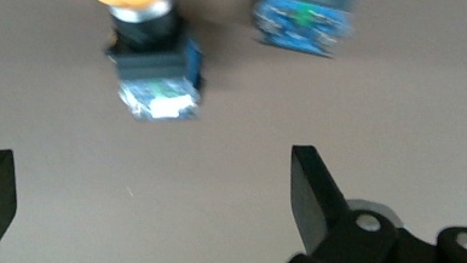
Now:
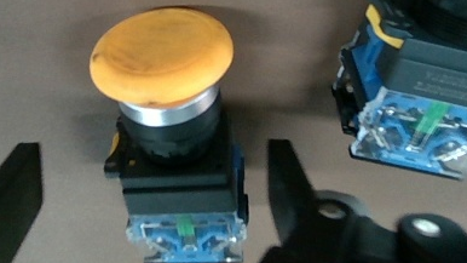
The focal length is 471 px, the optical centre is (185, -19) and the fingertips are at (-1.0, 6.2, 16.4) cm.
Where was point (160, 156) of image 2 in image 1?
[137, 43]
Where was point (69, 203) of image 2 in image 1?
[87, 88]
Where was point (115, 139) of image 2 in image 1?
[112, 38]
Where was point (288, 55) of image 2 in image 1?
out of view
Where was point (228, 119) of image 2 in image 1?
[182, 22]
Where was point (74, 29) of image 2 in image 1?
out of view
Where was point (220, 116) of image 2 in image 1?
[177, 20]
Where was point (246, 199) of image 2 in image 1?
[201, 80]
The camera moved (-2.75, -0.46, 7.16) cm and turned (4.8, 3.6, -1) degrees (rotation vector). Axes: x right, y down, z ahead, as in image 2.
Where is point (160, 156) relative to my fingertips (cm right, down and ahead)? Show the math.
Same point in image 1: (137, 43)
Lens distortion: small
Without the rotation = (137, 43) rotated by (-4.8, -3.6, 1) degrees = (104, 83)
Shift in y = 83 − 156 = -73 px
Pixels from centre = 83 − (-19) = 102 px
Depth = (focal length × move down − pixels from centre × move ahead) ÷ shift = (471 × (-0.46) − 102 × 7.16) ÷ (-73) = (-216.66 − 730.32) ÷ (-73) = -946.98 ÷ (-73) = 13.0 cm
Right of the camera = (x − centre x) × depth ÷ focal length = (160 − 185) × 13.0 ÷ 471 = -0.7 cm
Down from the camera = (y − centre y) × depth ÷ focal length = (156 − (-19)) × 13.0 ÷ 471 = 4.8 cm
Offset = (right, down, depth) − fingertips = (-0.7, 4.8, 13.0) − (-1.0, 6.2, 16.4) = (0.3, -1.4, -3.4) cm
Between the fingers? maybe
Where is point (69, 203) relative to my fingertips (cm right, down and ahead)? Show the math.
Same point in image 1: (87, 88)
Lens distortion: small
Without the rotation = (87, 88) rotated by (-4.8, -3.6, 1) degrees = (51, 130)
Shift in y = 130 − 203 = -73 px
Pixels from centre = 130 − (-19) = 149 px
Depth = (focal length × move down − pixels from centre × move ahead) ÷ shift = (471 × (-0.46) − 149 × 7.16) ÷ (-73) = (-216.66 − 1066.84) ÷ (-73) = -1283.5 ÷ (-73) = 17.6 cm
Right of the camera = (x − centre x) × depth ÷ focal length = (69 − 185) × 17.6 ÷ 471 = -4.3 cm
Down from the camera = (y − centre y) × depth ÷ focal length = (203 − (-19)) × 17.6 ÷ 471 = 8.3 cm
Offset = (right, down, depth) − fingertips = (-4.3, 8.3, 17.6) − (-1.0, 6.2, 16.4) = (-3.3, 2.1, 1.2) cm
Between the fingers? no
